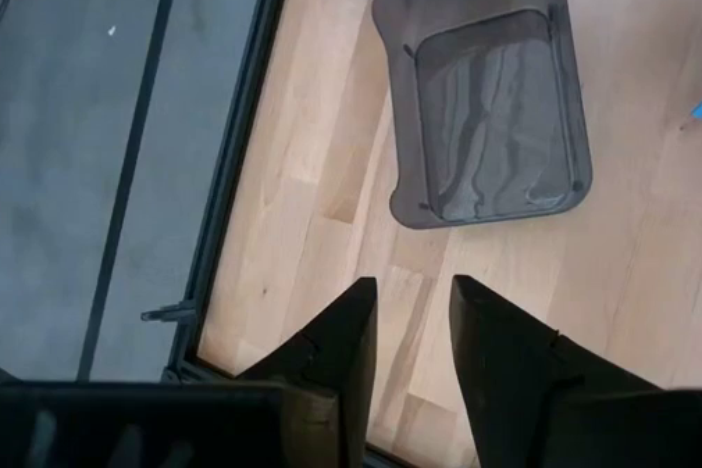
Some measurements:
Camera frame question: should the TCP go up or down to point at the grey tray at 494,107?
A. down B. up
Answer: B.
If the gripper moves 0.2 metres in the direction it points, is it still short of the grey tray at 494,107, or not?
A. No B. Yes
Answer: B.
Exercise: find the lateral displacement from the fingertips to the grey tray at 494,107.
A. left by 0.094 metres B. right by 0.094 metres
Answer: B.
